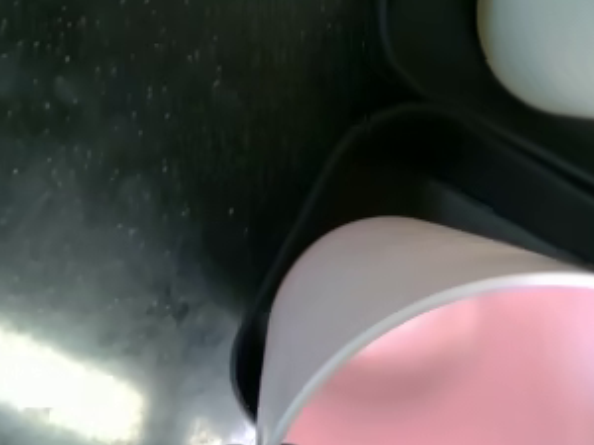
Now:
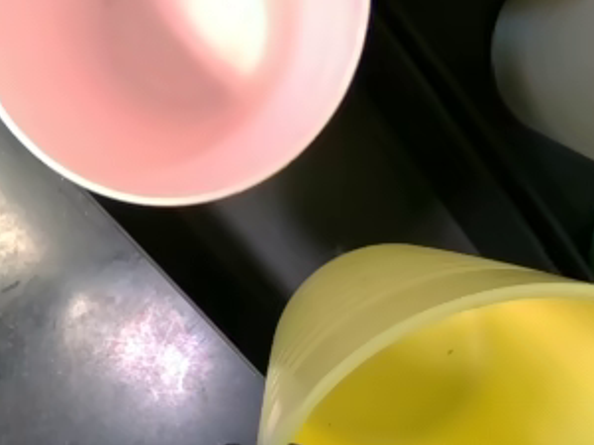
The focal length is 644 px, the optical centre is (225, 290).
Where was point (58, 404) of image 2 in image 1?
out of view
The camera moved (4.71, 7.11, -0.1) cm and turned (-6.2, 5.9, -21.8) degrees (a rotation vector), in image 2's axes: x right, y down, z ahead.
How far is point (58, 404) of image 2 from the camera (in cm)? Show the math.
Same point in image 1: out of view, so can't triangulate
Depth: about 23.6 cm
